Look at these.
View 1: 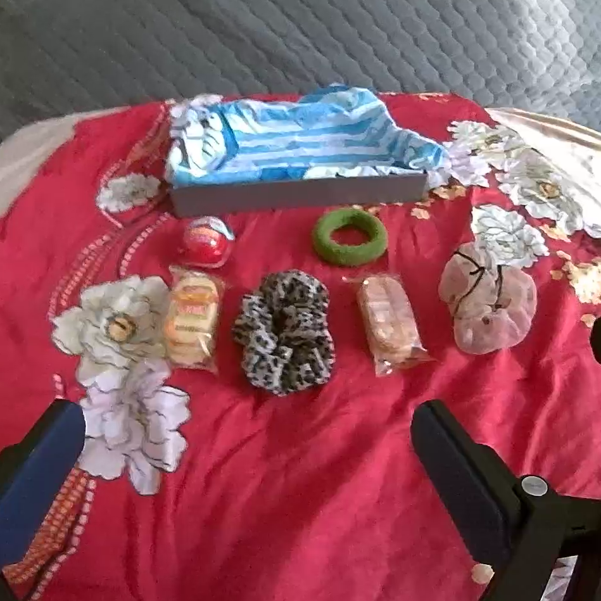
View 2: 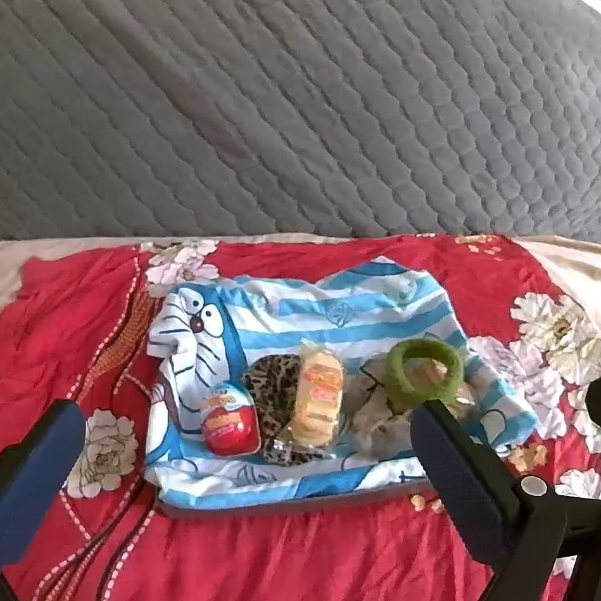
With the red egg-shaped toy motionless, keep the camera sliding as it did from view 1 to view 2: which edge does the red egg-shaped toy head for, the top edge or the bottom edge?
The bottom edge.
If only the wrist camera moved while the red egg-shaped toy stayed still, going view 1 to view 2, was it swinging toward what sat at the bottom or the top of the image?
The top.
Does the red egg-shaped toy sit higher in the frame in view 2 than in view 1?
No.
